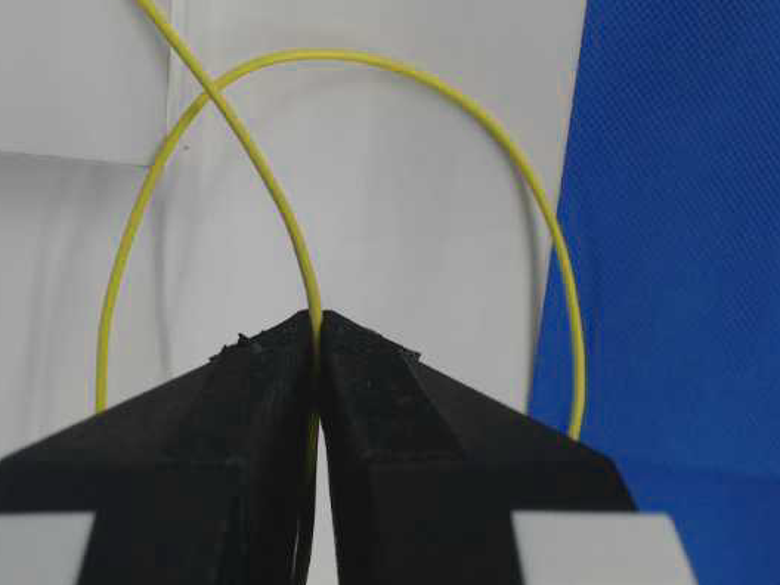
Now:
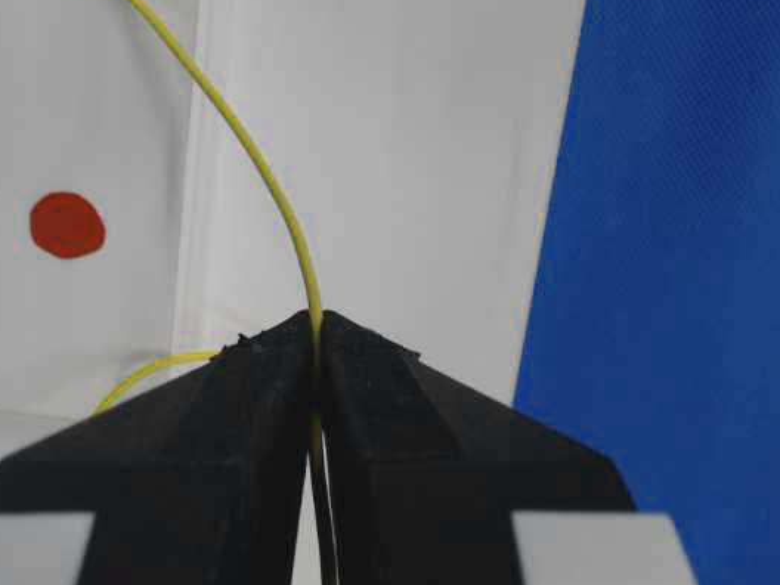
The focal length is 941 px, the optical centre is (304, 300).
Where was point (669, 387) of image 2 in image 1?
[732, 132]
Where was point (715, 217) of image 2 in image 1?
out of view
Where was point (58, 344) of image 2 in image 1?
[38, 60]
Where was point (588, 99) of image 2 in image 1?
out of view
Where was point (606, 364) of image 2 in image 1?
[659, 106]
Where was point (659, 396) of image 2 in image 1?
[720, 144]
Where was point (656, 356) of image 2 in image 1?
[715, 95]
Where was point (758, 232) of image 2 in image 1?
out of view
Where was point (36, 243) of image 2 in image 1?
out of view
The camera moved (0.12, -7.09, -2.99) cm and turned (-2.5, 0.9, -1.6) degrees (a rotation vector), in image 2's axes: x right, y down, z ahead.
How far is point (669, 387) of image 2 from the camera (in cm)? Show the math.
Match in image 1: (732, 132)
Lens distortion: small
With the camera's turn undone = (732, 132) rotated by (2.5, -0.9, 1.6) degrees = (723, 103)
Parallax in y = 103 − 387 = -284 px
Pixels from centre = 103 − 300 = -197 px
Depth = (focal length × move down − pixels from centre × move ahead) ÷ parallax = (941 × (-7.09) − (-197) × (-2.99)) ÷ (-284) = (-6671.69 − 589.03) ÷ (-284) = -7260.72 ÷ (-284) = 25.6 cm
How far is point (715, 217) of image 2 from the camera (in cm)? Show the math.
Match in image 1: out of view, so can't triangulate
Depth by eye ≈ 24.2 cm
